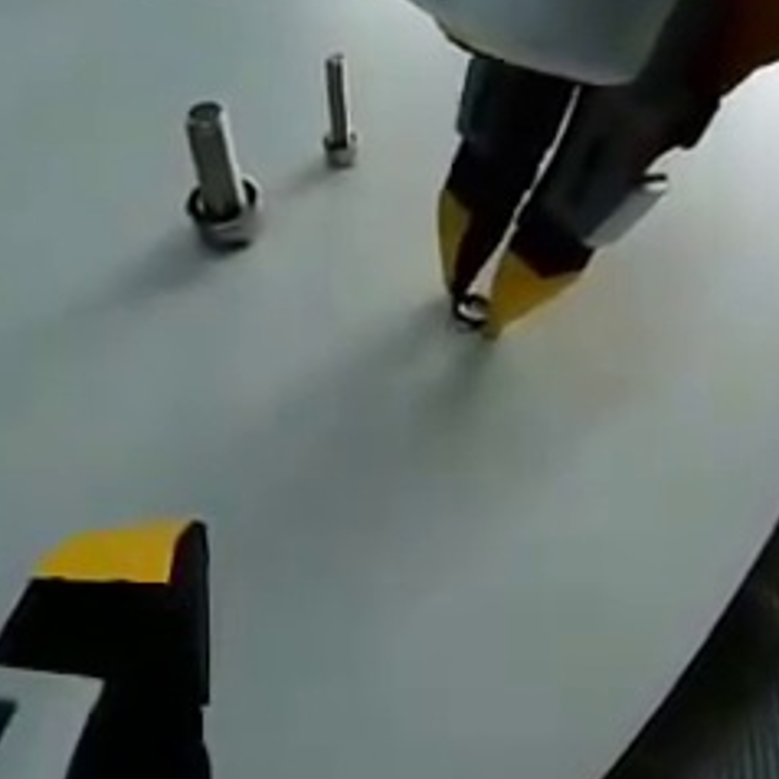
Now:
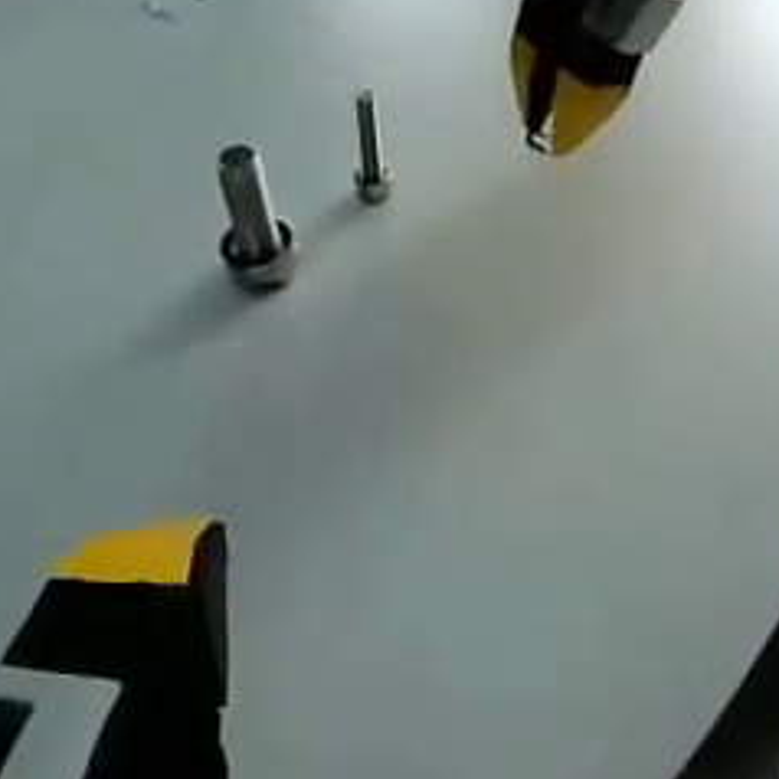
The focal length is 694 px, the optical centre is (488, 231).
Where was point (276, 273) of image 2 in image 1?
[241, 231]
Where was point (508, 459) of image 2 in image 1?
[463, 419]
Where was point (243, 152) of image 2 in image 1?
[211, 108]
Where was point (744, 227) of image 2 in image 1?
[712, 201]
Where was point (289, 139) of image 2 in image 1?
[260, 102]
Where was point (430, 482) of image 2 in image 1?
[383, 440]
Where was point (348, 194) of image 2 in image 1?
[316, 157]
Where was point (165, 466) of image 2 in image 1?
[121, 417]
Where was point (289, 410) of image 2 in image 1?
[246, 365]
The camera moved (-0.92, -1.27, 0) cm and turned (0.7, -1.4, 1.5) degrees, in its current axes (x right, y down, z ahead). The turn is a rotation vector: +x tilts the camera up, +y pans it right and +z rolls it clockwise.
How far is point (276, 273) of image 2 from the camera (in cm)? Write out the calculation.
Same point in image 1: (241, 231)
Lens distortion: too large to triangulate
Depth by eye ≈ 30.4 cm
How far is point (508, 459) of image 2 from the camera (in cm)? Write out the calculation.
Same point in image 1: (463, 419)
Lens distortion: too large to triangulate
Depth by eye ≈ 25.2 cm
